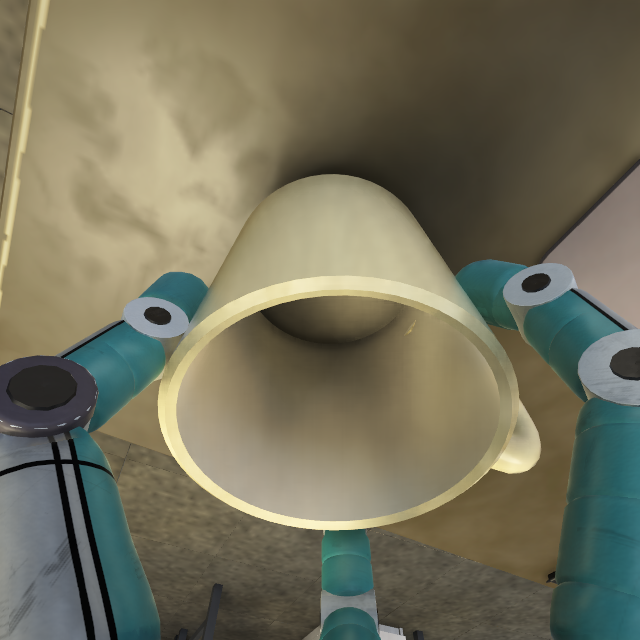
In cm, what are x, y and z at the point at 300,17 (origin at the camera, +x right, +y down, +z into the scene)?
(-0.6, -10.1, 13.2)

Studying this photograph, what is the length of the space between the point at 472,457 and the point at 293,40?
0.143 m

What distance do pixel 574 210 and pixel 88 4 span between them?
0.195 meters

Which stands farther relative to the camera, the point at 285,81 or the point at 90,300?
the point at 90,300

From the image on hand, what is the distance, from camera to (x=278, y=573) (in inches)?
73.02

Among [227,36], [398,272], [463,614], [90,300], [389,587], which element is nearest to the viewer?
[398,272]

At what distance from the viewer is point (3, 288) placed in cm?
18.9

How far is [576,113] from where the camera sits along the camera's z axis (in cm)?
14.7

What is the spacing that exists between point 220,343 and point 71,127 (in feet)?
0.344

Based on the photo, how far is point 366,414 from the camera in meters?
0.143

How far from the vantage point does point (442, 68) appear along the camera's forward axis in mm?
140

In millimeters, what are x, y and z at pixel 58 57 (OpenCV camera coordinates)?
(-91, -92, 139)

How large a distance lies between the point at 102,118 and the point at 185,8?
5.0 centimetres

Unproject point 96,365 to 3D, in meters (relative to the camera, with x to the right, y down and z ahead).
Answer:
(-0.039, 0.008, 0.069)

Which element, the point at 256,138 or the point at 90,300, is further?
the point at 90,300

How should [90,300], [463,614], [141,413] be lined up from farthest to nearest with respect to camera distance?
[463,614], [141,413], [90,300]

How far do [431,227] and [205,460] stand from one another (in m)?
0.128

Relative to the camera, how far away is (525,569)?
1.087ft

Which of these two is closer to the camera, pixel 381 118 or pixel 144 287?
pixel 381 118

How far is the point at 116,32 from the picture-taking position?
0.442ft

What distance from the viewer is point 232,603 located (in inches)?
79.90

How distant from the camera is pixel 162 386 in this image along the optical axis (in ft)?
0.277
